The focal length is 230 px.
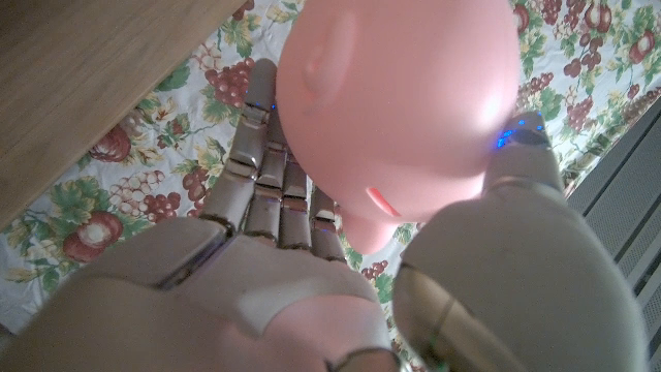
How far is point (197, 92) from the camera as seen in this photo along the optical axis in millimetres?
400

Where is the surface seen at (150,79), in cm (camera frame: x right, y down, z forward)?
(-27.9, -16.1, 34.9)

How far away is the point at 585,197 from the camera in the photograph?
1250 millimetres

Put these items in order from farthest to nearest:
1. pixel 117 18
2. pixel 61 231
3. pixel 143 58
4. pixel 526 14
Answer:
1. pixel 526 14
2. pixel 61 231
3. pixel 143 58
4. pixel 117 18

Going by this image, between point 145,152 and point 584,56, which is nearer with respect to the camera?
point 145,152

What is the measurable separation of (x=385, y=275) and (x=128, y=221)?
0.523 m

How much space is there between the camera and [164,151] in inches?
15.74

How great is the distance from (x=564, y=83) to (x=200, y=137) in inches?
33.43

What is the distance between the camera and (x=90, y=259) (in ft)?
1.293

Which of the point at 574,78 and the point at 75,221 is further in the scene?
the point at 574,78

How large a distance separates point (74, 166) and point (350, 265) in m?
0.514

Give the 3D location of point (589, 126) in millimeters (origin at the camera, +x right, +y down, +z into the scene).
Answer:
(688, -169, 624)

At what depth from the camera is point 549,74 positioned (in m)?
0.568

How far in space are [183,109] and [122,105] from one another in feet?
0.257

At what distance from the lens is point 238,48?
16.05 inches

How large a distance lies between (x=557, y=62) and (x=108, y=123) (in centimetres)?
93.7

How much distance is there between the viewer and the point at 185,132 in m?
0.404

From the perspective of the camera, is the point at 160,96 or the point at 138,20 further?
the point at 160,96

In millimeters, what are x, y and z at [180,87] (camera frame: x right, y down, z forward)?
(-262, -168, 392)

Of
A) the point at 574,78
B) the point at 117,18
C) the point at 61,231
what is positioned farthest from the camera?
the point at 574,78

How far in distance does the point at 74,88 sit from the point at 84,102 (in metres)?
0.031

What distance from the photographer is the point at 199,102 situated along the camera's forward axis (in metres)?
0.404

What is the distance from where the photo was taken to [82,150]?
350 mm
